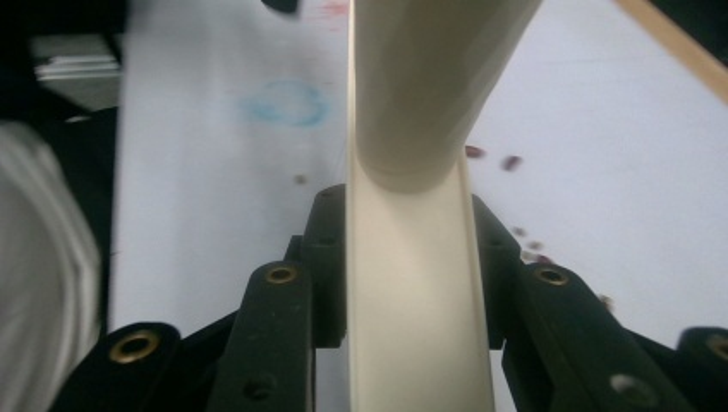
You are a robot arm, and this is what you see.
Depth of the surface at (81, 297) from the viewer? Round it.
21 centimeters.
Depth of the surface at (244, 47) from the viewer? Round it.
29 centimeters.
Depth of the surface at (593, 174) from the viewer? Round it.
27 centimeters.
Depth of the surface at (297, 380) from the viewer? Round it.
5 centimeters.
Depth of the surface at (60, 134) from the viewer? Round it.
27 centimeters.
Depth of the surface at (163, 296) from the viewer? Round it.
18 centimeters.
